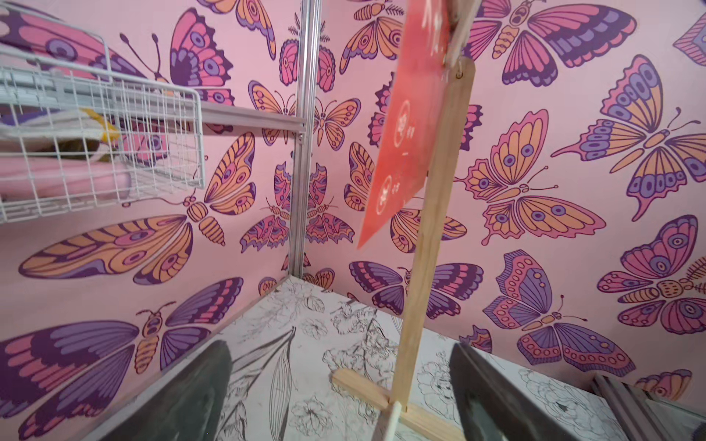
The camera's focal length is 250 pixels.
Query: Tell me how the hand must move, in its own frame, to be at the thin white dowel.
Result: Right by 8.2 cm, down by 32.7 cm, forward by 14.5 cm
